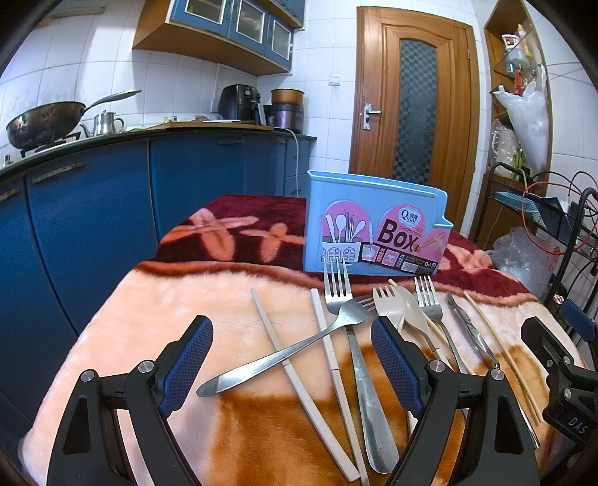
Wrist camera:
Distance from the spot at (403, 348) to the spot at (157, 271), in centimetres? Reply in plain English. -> Between the spot at (157, 271) and the spot at (403, 348), the distance is 25.0 centimeters.
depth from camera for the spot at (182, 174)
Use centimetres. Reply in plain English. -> The camera is separated from the spot at (182, 174) by 65.3 centimeters.
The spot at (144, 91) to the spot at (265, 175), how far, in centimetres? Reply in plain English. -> The spot at (144, 91) and the spot at (265, 175) sit about 81.8 centimeters from each other.
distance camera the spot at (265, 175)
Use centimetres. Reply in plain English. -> The z-distance from the camera to the spot at (265, 175) is 112.2 centimeters.
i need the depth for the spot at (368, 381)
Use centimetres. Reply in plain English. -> The range from the camera to the spot at (368, 381) is 13.3 centimeters.
